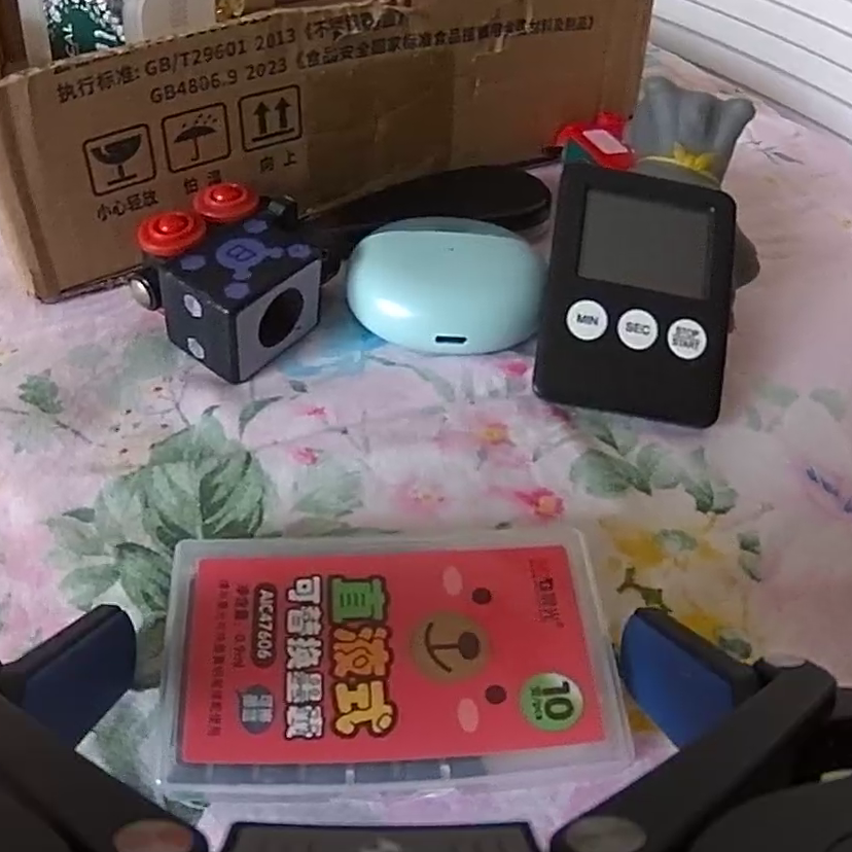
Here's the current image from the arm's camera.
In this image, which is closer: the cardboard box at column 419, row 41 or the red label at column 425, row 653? the red label
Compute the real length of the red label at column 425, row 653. 7.8 cm
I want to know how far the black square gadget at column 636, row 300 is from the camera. 19.7 cm
